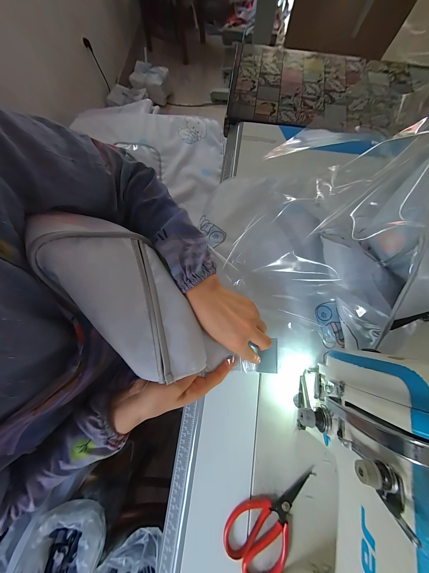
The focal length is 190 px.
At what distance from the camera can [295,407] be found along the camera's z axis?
32.1 centimetres

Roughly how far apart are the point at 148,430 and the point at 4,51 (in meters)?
2.209

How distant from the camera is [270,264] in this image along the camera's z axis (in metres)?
0.327

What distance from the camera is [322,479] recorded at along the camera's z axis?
29.2 cm

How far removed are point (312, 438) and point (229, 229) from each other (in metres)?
0.392

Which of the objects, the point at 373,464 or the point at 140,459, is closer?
the point at 373,464

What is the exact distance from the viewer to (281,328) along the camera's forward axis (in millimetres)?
338

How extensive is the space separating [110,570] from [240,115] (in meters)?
1.075

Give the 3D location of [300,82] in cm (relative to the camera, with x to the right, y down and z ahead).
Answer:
(23.0, -54.3, 49.8)

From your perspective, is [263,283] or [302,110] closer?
[263,283]

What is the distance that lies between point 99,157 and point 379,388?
0.388m

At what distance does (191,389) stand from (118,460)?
721mm

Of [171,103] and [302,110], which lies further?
[171,103]

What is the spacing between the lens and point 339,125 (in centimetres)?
48.1

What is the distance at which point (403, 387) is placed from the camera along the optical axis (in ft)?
0.450

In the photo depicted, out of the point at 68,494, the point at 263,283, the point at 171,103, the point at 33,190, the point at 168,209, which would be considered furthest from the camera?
the point at 171,103

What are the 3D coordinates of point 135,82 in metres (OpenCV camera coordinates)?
(-0.568, -1.472, 1.350)

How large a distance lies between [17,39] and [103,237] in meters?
1.769

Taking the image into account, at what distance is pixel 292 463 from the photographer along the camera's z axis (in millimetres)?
300

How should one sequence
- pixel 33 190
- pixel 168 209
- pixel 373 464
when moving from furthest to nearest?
pixel 168 209, pixel 33 190, pixel 373 464

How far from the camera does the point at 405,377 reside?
138 millimetres

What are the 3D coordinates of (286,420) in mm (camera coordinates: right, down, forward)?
(120, 224, 313)

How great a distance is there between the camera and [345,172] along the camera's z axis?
385 mm
